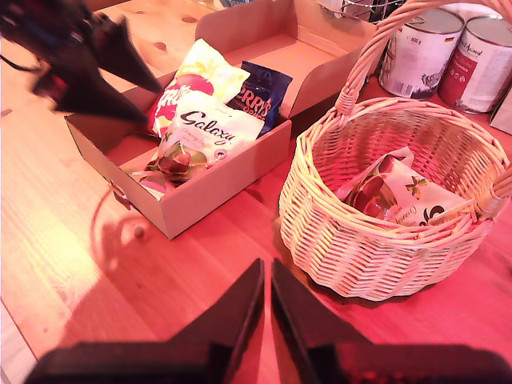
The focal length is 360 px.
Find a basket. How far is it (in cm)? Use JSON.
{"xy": [352, 249], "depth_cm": 29.4}
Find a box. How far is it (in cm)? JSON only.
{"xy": [201, 201], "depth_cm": 39.5}
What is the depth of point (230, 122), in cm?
43.9
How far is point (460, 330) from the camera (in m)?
0.348
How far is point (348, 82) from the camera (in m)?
0.346
